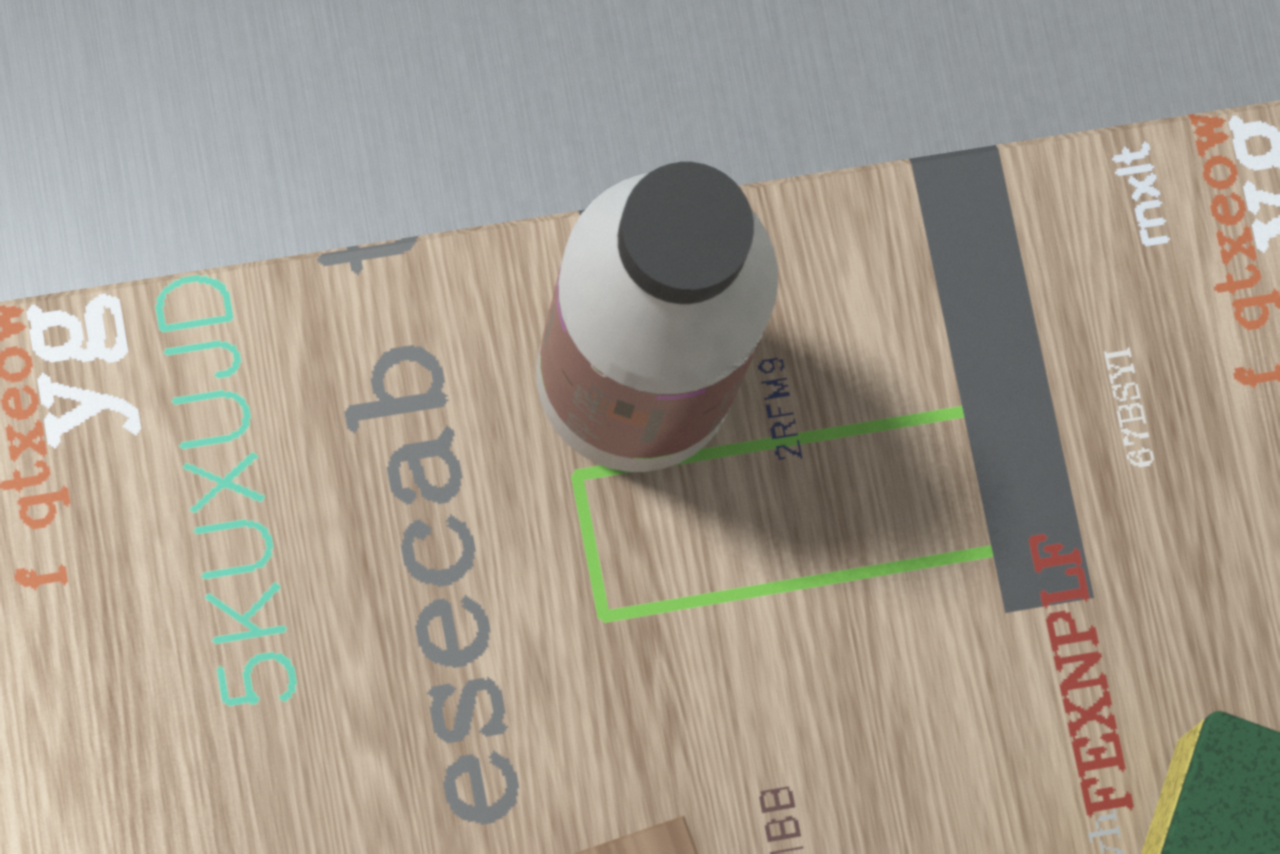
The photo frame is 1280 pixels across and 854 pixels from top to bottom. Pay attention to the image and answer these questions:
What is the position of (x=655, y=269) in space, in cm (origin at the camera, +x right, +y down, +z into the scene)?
(0.3, -3.5, 99.7)

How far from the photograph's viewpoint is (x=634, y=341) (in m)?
1.03

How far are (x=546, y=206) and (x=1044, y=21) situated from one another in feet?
0.84

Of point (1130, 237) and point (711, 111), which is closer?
point (1130, 237)

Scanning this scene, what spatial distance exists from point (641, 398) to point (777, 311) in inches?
3.80

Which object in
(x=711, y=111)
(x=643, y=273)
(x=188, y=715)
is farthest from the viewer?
(x=711, y=111)

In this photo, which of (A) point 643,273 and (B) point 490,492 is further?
(B) point 490,492

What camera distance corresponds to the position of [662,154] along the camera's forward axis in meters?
2.08

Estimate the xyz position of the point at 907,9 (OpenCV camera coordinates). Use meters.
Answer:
(0.127, -0.198, 2.107)

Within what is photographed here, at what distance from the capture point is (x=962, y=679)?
1123 millimetres

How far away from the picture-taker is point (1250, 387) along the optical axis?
1147mm

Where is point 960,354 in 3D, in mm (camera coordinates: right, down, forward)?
(83, -19, 1143)

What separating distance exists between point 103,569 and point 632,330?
168 millimetres

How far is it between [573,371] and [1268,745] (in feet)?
0.64

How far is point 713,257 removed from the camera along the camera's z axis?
99.9 centimetres

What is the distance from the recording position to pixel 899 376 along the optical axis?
1.14 m

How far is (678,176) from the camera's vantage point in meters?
1.00

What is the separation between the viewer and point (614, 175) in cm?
207.5

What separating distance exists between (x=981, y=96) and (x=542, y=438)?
3.289 feet

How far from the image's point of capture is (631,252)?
99.7 cm

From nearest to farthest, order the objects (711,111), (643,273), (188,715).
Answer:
(643,273)
(188,715)
(711,111)

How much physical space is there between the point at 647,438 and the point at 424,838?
0.11 m

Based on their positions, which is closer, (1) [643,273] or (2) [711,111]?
(1) [643,273]
